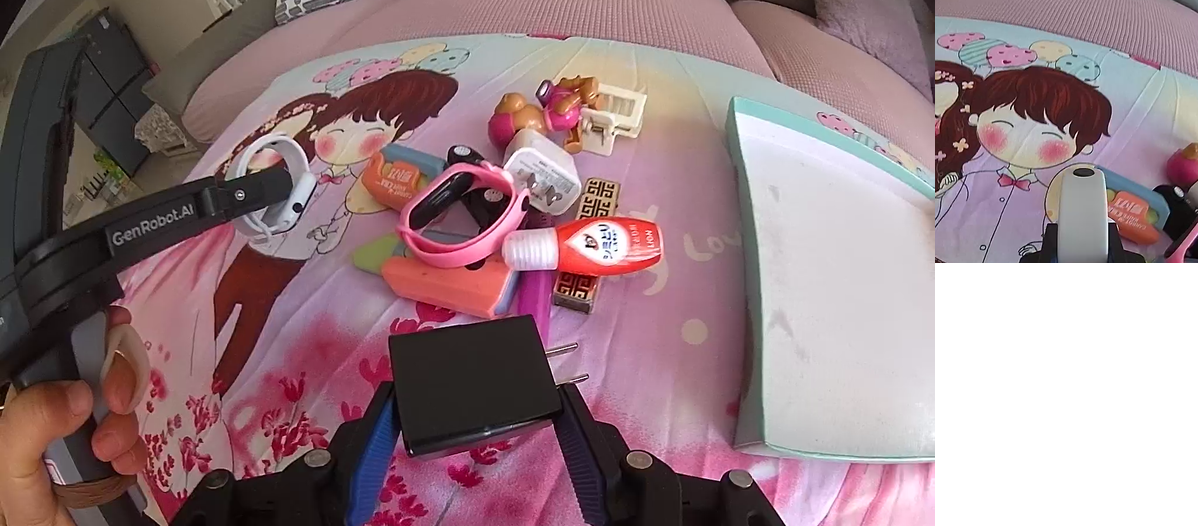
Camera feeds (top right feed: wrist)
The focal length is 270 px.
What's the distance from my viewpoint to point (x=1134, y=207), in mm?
Roughly 190 millimetres from the viewpoint.
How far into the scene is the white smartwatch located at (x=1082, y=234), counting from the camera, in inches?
Approximately 3.7 inches.
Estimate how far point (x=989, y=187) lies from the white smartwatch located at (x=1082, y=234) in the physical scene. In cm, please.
Close to 13.2 centimetres.
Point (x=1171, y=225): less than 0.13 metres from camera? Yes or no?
No
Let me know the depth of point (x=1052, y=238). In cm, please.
Roughly 10.2 centimetres from the viewpoint.
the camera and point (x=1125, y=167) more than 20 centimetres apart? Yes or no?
Yes
